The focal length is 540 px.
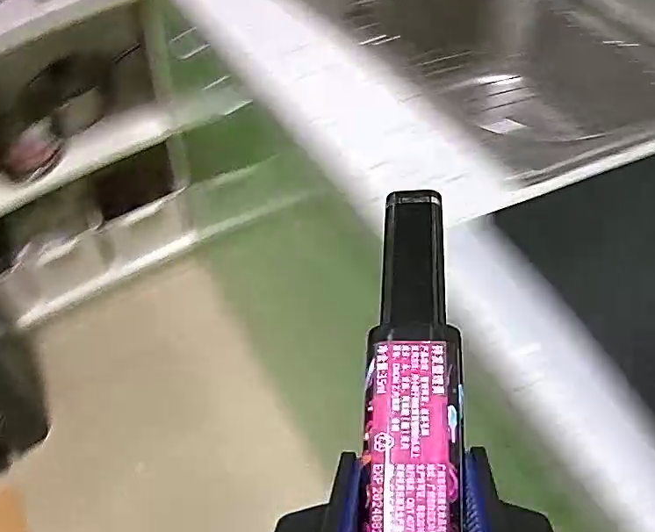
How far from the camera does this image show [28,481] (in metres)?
1.010

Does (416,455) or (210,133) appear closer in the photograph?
(416,455)

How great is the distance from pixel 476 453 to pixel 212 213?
914 mm

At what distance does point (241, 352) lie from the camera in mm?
1216

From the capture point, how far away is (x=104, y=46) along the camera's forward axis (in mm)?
1120

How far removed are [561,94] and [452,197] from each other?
0.404 m

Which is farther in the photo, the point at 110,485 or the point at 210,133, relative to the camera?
the point at 110,485

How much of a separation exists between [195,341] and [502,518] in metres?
1.210

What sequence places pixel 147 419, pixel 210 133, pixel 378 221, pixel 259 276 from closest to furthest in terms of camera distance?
pixel 378 221
pixel 210 133
pixel 259 276
pixel 147 419

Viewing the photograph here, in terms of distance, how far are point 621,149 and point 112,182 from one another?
46.95 inches

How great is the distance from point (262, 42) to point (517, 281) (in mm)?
326

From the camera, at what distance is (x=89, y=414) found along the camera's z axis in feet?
3.667

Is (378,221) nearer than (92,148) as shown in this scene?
Yes

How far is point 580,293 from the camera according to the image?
278mm

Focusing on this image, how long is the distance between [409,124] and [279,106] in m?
0.101

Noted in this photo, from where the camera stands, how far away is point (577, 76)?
23.13 inches

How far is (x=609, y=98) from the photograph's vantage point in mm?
556

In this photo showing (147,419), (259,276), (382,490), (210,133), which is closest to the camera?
(382,490)

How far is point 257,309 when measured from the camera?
36.45 inches

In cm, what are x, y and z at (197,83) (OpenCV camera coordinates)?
(-17.3, -23.8, 66.3)

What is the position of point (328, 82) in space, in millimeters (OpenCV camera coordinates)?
(-2, -147, 416)

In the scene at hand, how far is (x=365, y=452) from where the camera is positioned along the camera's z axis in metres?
0.109

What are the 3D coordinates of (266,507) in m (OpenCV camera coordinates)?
(-0.131, 0.467, 0.982)
